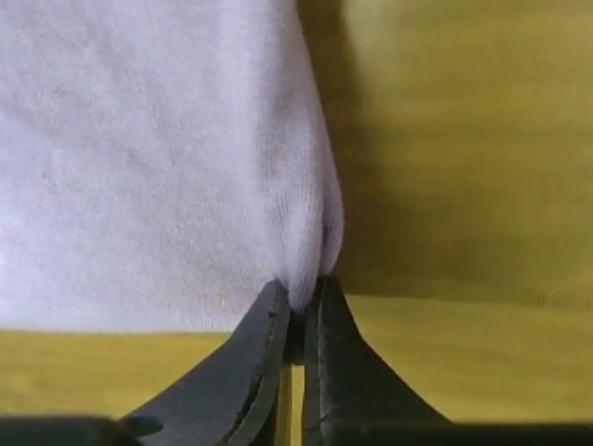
[INFO] point (298, 189) camera range: 13.0 cm
[INFO] point (492, 216) or point (34, 313) farther away: Point (34, 313)
[INFO] viewer distance to point (389, 76): 11.8 cm
[INFO] point (315, 139) z distance from camera: 12.6 cm
[INFO] closer to camera (point (310, 149) vs point (585, 376)): Point (310, 149)
